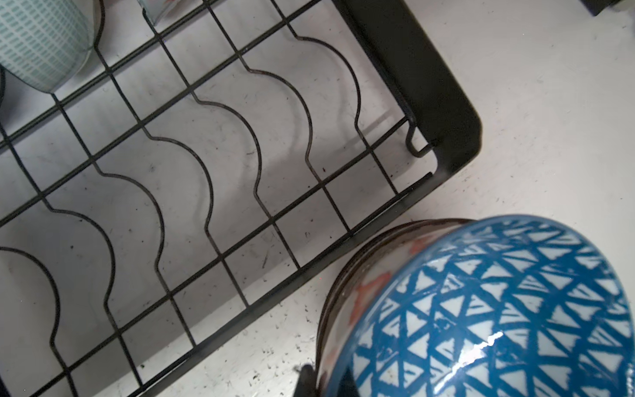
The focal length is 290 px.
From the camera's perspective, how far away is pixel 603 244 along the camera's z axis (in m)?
0.194

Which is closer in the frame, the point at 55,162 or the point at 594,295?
the point at 594,295

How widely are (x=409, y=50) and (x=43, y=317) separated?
0.265 metres

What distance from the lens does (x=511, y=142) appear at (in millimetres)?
202

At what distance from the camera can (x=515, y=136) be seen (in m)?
0.202

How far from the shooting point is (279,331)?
0.189 m

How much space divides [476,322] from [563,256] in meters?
0.048

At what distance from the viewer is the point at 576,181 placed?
19.8 cm

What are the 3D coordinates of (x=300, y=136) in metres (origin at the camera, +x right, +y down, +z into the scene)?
(-0.011, -0.038, 0.193)

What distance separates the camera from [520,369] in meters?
0.122

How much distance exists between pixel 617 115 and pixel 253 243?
0.264m

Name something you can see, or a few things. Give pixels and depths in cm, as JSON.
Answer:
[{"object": "blue triangle bowl", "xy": [496, 353], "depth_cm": 12.7}]

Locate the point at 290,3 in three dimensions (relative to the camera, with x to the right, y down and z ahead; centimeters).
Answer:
(-1.8, -12.0, 20.0)

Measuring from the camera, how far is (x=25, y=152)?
0.638 ft

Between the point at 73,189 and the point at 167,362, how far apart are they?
4.72 inches

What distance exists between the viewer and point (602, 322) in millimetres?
103

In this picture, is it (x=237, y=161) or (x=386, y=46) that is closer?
(x=386, y=46)

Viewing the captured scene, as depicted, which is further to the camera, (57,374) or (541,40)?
(541,40)
